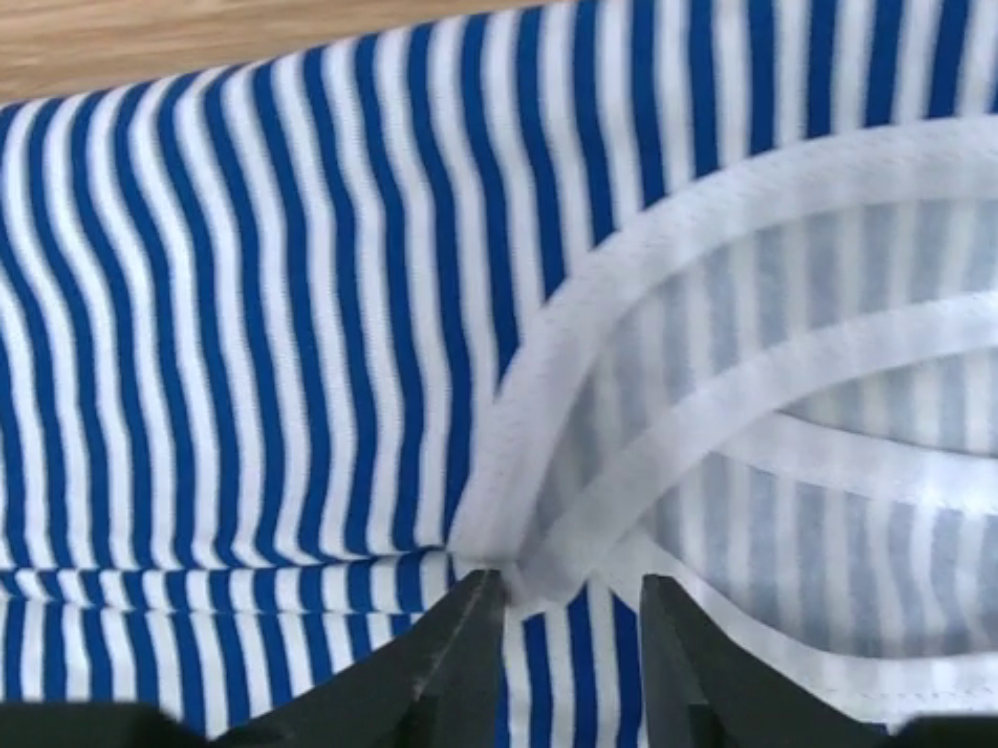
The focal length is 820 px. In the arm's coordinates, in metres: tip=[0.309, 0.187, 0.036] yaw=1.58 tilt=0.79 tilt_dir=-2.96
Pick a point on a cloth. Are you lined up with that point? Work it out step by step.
Cloth: pixel (227, 306)
Spot straight below the gripper: (583, 578)
Gap right in the image ≈ -0.071 m
Gap up in the image ≈ 0.055 m
Image right, in the arm's axes = (cos(yaw), sin(yaw)) = (cos(1.58), sin(1.58)) = (-0.009, 1.000)
Image up, in the arm's axes = (-sin(yaw), cos(yaw)) = (-1.000, -0.009)
Move = gap right × image right + gap up × image up = -0.071 × (-0.009, 1.000) + 0.055 × (-1.000, -0.009) = (-0.054, -0.071) m
New position = tip + move = (0.309, 0.187) + (-0.054, -0.071) = (0.255, 0.116) m
Length of the move = √((-0.054)² + (-0.071)²) = 0.089 m
Lined up (within 0.02 m)? 0.089 ≥ 0.02, so no
